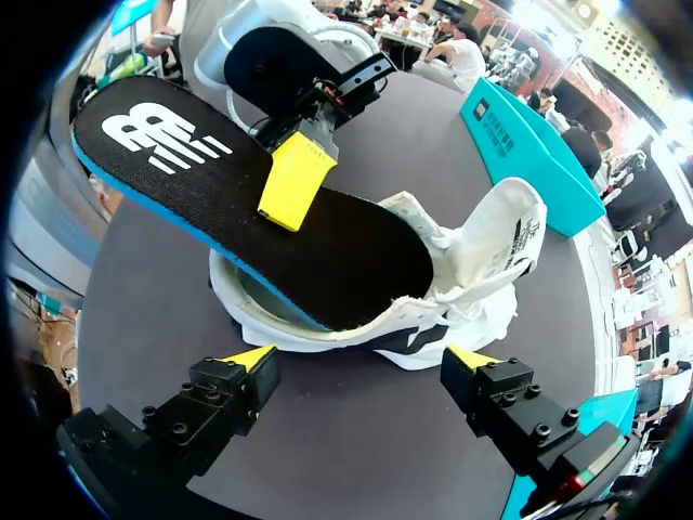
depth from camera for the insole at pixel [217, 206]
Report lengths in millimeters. About 69 mm.
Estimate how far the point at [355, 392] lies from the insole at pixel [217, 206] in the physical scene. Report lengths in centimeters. About 19.1 cm.
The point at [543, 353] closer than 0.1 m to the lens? Nope.
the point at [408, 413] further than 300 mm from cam Nope.
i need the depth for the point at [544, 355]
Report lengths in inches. About 10.0 in.
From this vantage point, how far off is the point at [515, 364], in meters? About 0.070 m.
